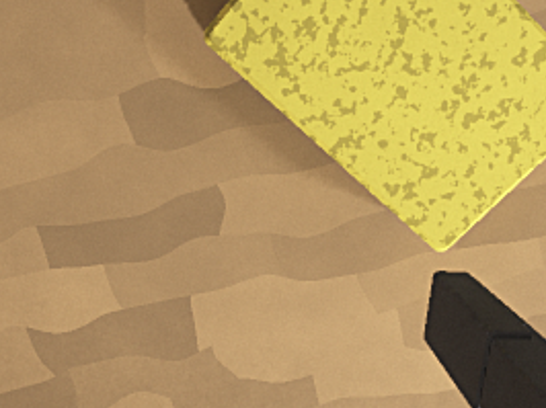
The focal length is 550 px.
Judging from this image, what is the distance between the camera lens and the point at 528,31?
6.85 inches

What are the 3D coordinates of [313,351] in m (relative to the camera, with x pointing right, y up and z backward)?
(0.017, -0.065, -0.247)

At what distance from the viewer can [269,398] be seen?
0.25 meters

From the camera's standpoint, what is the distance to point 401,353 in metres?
0.25

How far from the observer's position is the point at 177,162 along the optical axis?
0.708 feet

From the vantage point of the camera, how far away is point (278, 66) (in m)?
0.17

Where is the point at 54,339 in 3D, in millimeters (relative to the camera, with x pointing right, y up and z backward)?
(-96, -59, -235)

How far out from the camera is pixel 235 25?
0.17 m

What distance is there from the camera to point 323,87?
174 millimetres

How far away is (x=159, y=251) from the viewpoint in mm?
227

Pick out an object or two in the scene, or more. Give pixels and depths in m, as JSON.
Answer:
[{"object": "sponge", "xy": [401, 54], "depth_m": 0.173}]
